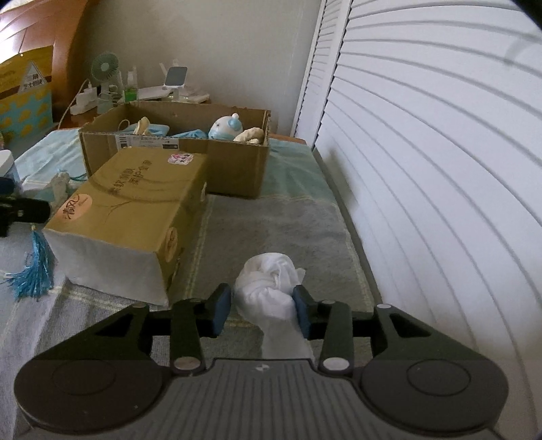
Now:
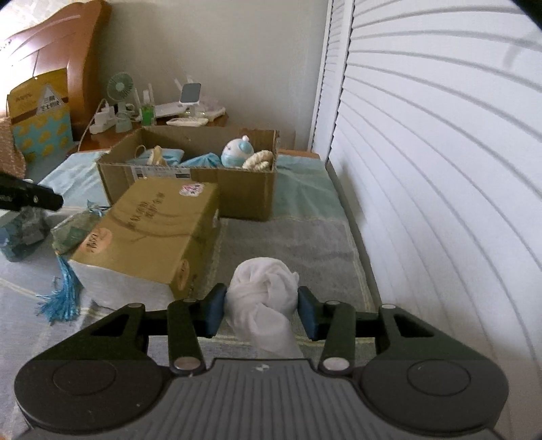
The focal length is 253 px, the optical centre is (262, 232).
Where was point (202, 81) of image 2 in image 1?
[188, 65]
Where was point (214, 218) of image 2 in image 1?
[202, 191]
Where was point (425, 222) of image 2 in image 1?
[426, 200]
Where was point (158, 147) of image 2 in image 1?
[144, 118]
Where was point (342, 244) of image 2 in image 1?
[334, 224]
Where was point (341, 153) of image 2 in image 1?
[330, 139]
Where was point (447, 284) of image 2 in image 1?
[452, 260]
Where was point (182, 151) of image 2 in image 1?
[167, 127]
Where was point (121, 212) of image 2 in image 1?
[103, 178]
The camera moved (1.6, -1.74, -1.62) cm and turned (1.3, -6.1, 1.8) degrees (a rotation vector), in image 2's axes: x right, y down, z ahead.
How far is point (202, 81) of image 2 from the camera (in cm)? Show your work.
Same point in image 1: (188, 65)
Lens distortion: too large to triangulate
Estimated depth ≈ 82.2 cm
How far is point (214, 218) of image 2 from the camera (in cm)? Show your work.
Same point in image 1: (202, 191)
Lens distortion: small
With the camera's turn undone = (202, 191) rotated by (-1.3, 6.1, -1.8) degrees = (229, 199)
Disparity in y = 199 - 218 = -19 px
Pixels from centre = 199 - 232 = -33 px
Depth = (focal length × move down - pixels from centre × move ahead) / disparity = (253 × (-1.74) - (-33) × (-1.62)) / (-19) = (-440.22 - 53.46) / (-19) = -493.68 / (-19) = 26.0 cm
